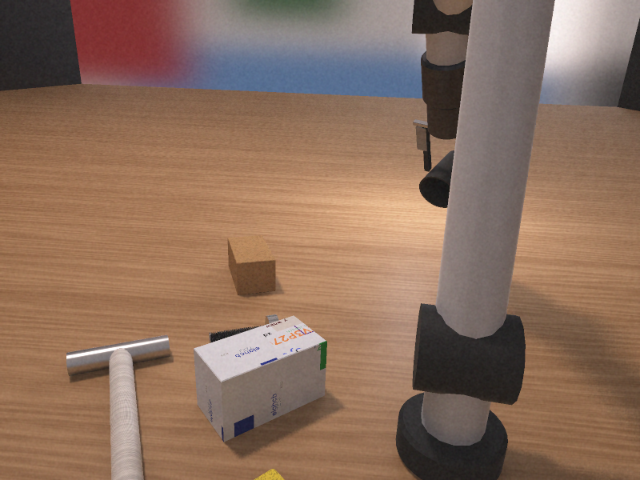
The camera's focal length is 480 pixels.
spatial distance the box at x=251, y=265 to the hammer at x=121, y=395: 29.2 centimeters.
depth offset the box at x=251, y=265 relative to point x=278, y=476: 33.4 centimeters.
point x=514, y=346 camera range: 37.8 centimeters.
the hammer at x=121, y=395 depth from viewpoint: 47.7 centimeters.
which nearer point x=430, y=62 or point x=182, y=466: Point x=182, y=466.
depth of point x=270, y=318: 60.2 centimeters.
distance camera to point x=23, y=398: 50.5 centimeters.
